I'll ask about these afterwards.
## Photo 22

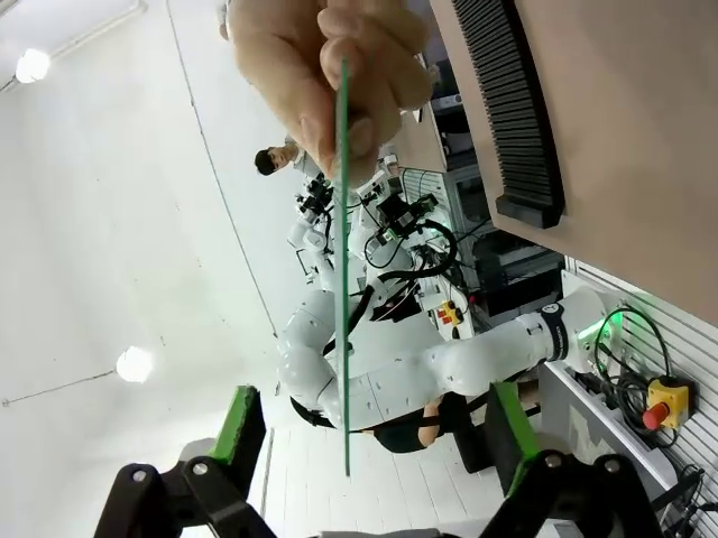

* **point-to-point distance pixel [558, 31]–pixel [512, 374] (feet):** 2.1
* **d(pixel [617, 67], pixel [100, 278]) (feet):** 18.8
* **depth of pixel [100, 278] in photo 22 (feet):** 15.3
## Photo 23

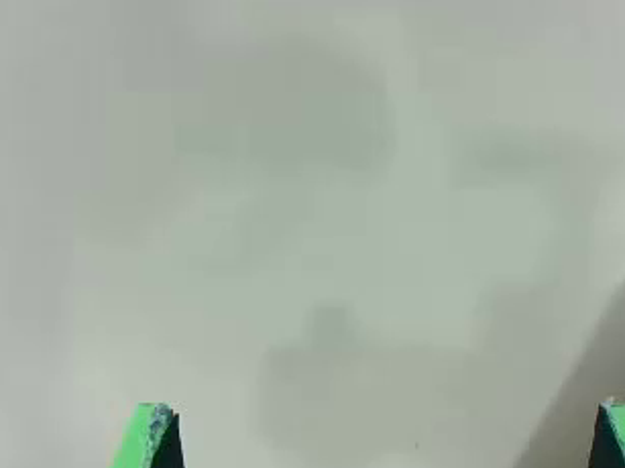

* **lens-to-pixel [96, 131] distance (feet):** 0.8
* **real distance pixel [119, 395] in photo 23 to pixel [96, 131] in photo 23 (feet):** 0.3
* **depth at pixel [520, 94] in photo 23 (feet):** 0.9
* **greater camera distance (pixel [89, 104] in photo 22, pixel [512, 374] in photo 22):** pixel [89, 104] in photo 22
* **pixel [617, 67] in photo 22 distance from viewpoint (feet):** 1.2
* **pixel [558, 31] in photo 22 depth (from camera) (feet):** 1.4
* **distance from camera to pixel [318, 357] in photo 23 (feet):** 0.8
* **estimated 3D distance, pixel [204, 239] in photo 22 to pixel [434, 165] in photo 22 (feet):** 12.5
